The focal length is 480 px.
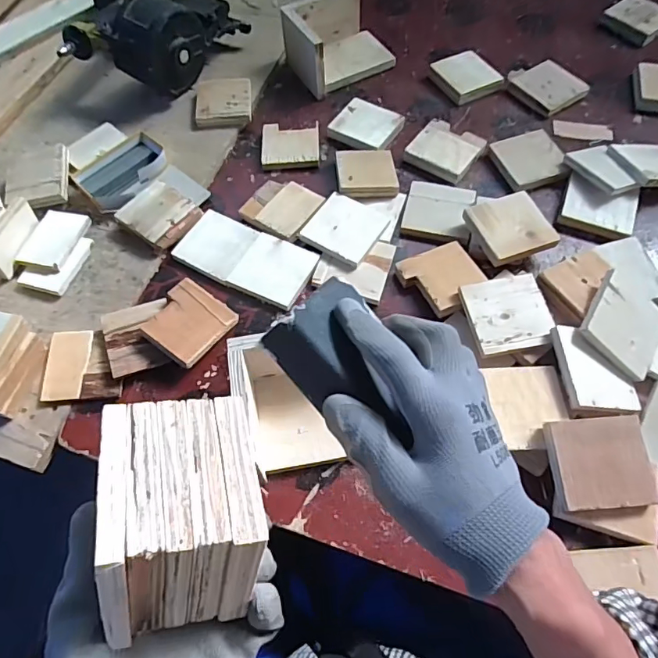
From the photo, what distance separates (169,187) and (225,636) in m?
0.571

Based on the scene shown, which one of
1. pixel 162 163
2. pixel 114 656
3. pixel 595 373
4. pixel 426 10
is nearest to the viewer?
pixel 114 656

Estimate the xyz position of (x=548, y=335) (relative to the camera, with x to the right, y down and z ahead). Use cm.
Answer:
(24.1, 0.8, 53.7)

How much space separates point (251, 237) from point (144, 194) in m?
0.167

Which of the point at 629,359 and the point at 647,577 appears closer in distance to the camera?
the point at 647,577

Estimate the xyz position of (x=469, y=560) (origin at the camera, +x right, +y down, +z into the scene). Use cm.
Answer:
(7.1, 11.8, 24.5)

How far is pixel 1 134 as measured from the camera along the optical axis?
738mm

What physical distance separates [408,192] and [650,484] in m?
0.446

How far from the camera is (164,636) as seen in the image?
0.260 meters

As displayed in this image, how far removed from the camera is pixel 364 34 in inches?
32.90

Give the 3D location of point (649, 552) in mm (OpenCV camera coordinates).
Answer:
(299, 210, 456)

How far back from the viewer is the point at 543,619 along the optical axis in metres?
0.240

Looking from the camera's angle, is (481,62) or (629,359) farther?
(481,62)

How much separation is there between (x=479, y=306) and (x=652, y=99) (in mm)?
489

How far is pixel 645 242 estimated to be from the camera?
2.112 ft

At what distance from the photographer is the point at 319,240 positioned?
2.057ft

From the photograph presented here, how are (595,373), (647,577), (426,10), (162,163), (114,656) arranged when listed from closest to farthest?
(114,656), (647,577), (595,373), (162,163), (426,10)

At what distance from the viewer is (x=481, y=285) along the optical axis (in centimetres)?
56.6

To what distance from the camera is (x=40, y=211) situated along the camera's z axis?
2.116ft

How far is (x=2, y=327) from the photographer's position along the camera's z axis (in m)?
0.515

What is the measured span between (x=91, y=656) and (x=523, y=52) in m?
0.977

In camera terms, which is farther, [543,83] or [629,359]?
[543,83]

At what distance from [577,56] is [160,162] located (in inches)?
27.49
